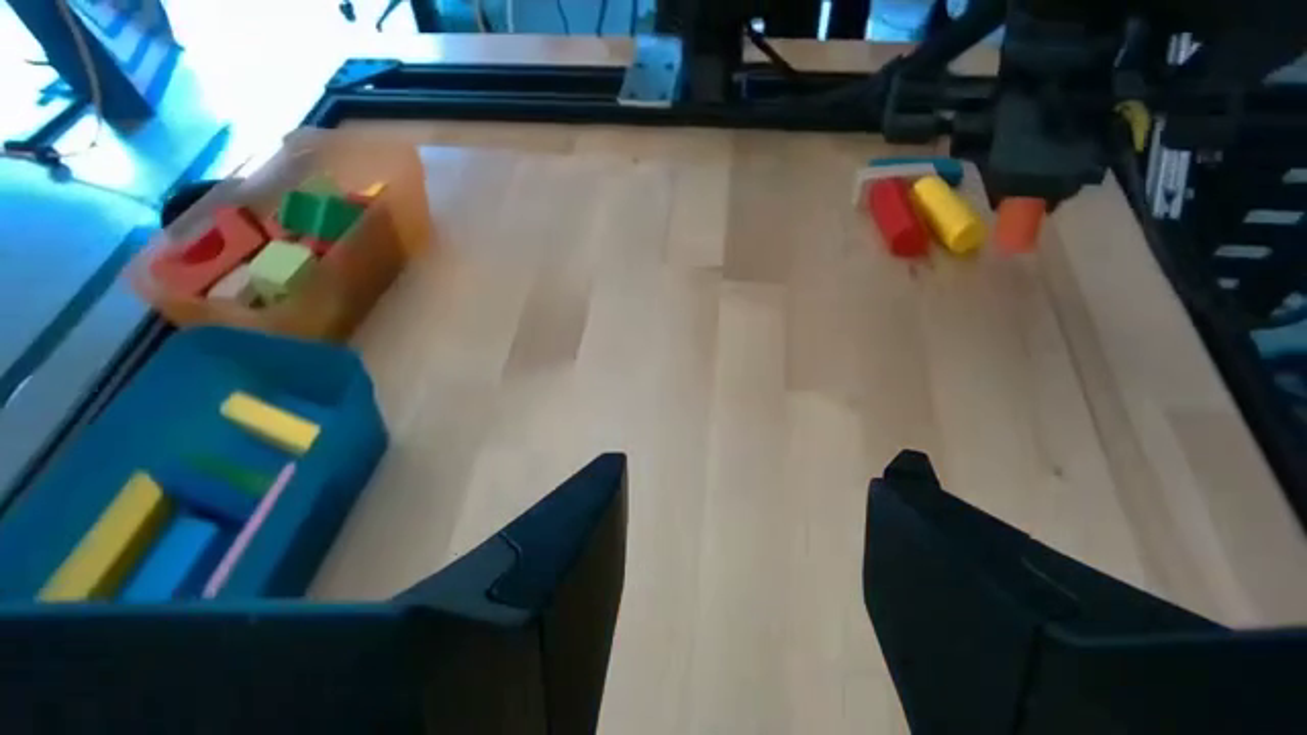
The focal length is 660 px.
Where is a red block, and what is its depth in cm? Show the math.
Position in the image: (895, 217)
Opposite edges: (881, 180), (913, 256)
Apparent size = √((913 - 881)² + (256 - 180)²) = 82 px
Actual size ≈ 6.6 cm
Depth = focal length × actual size / apparent size = 660 × 6.6 / 82 = 53.1 cm
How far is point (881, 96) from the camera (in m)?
0.585
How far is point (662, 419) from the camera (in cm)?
41.6
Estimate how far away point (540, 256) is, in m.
0.513
